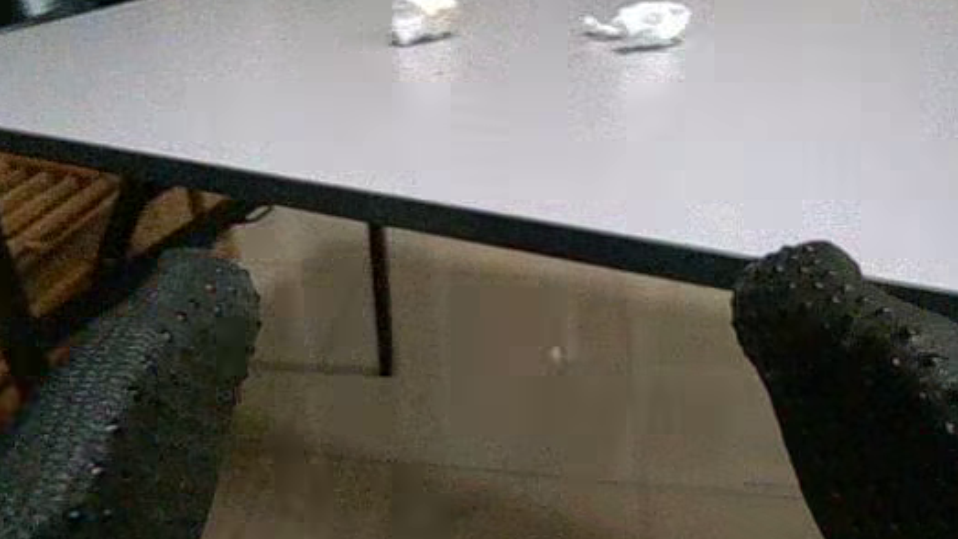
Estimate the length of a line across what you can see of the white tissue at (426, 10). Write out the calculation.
Physical size ~ 4.9 cm
Edges: (392, 10), (458, 10)
Size in pixels = 458 - 392 = 66 px
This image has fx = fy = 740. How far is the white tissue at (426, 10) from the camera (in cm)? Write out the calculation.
Depth = focal length * physical size / size in pixels = 740 * 4.9 / 66 = 54.9 cm
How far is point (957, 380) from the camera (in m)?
0.07
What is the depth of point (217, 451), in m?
0.09
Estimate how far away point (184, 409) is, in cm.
7.7
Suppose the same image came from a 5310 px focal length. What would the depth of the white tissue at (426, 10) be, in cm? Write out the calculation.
Depth = focal length * physical size / size in pixels = 5310 * 4.9 / 66 = 394.2 cm
